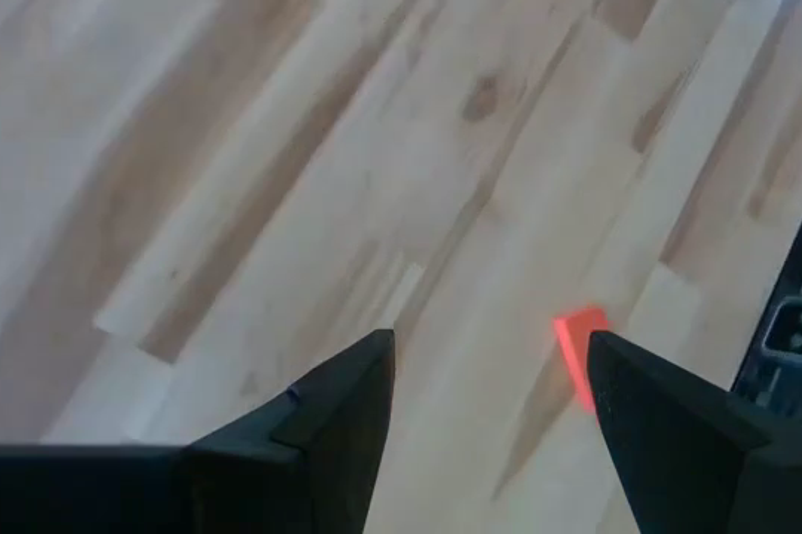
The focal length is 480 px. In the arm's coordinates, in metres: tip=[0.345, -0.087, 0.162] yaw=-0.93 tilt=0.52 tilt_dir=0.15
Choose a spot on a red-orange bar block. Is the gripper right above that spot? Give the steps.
Red-orange bar block: at (579, 324)
Going straight down, the gripper lands at: (395, 335)
Gap right in the image ≈ 0.111 m
Gap up in the image ≈ 0.006 m
Image right, in the arm's axes = (cos(yaw), sin(yaw)) = (cos(-0.93), sin(-0.93)) = (0.598, -0.802)
Image up, in the arm's axes = (-sin(yaw), cos(yaw)) = (0.802, 0.598)
Move = gap right · image right + gap up · image up = 0.111 · (0.598, -0.802) + 0.006 · (0.802, 0.598) = (0.071, -0.085) m
Target = tip + move = (0.345, -0.087) + (0.071, -0.085) = (0.416, -0.172) m
Length of the move = √(0.071² + (-0.085)²) = 0.111 m
Lined up (within 0.02 m)? 0.111 ≥ 0.02, so no
